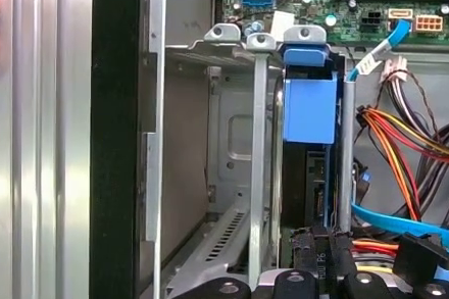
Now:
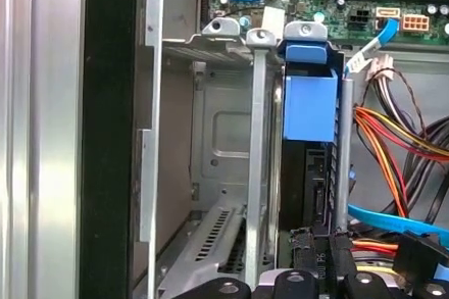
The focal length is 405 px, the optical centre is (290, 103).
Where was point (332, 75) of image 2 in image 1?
[332, 77]
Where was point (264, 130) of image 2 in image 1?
[266, 132]
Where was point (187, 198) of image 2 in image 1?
[203, 200]
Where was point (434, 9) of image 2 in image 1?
[447, 9]
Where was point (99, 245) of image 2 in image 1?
[107, 243]
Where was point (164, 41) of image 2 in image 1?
[168, 47]
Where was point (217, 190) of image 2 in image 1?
[233, 192]
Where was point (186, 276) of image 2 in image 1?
[195, 275]
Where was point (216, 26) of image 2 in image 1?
[218, 31]
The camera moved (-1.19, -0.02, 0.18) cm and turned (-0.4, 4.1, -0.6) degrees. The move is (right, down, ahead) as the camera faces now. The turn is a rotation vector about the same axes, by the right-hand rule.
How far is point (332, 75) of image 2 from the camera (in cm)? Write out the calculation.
Match in image 1: (332, 77)
Lens distortion: small
Corrected for the turn = (332, 77) rotated by (0.4, -4.1, 0.6) degrees = (303, 75)
Shift in x = 303 - 332 = -29 px
Pixels from centre = 303 - 290 = 13 px
Depth = (focal length * move right - pixels from centre * move ahead) / shift = (405 * (-1.19) - 13 * 0.18) / (-29) = (-481.95 - 2.34) / (-29) = -484.29 / (-29) = 16.7 cm
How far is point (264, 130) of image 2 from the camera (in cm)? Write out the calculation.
Match in image 1: (266, 132)
Lens distortion: small
Corrected for the turn = (266, 132) rotated by (0.4, -4.1, 0.6) degrees = (236, 129)
Shift in x = 236 - 264 = -28 px
Pixels from centre = 236 - 290 = -54 px
Depth = (focal length * move right - pixels from centre * move ahead) / shift = (405 * (-1.19) - (-54) * 0.18) / (-28) = (-481.95 - (-9.72)) / (-28) = -472.23 / (-28) = 16.9 cm
